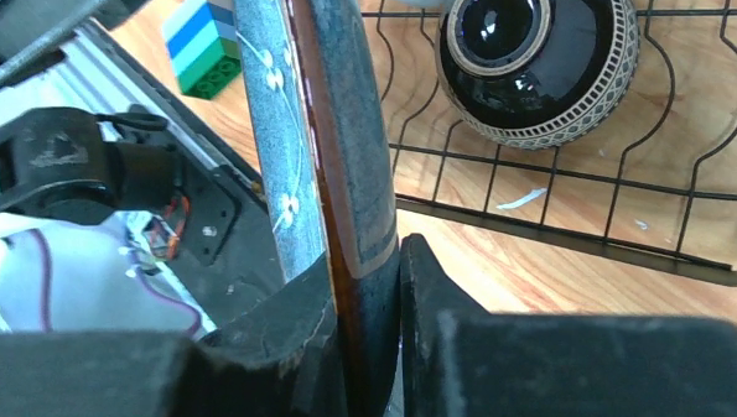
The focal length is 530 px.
Input: From the camera's point of view, is pixel [631, 135] more than 8 inches away? True or false?
Output: True.
Input: Say the depth of pixel [694, 199]. Use a full sentence.
Output: Measured from the camera, pixel [694, 199] is 10.7 inches away.
Input: What's the camera-distance offset of pixel [253, 236] beyond pixel [517, 125]? Use a full sentence.
Output: In this image, pixel [253, 236] is behind pixel [517, 125] by roughly 7.8 inches.
Input: Given pixel [508, 22] and pixel [119, 95], return the one farther from the camera. Use a full sentence.
Output: Of pixel [508, 22] and pixel [119, 95], the one with the larger depth is pixel [119, 95].
Input: how about pixel [699, 186], is it farther than 20 inches from the camera
True or false?
Output: False.
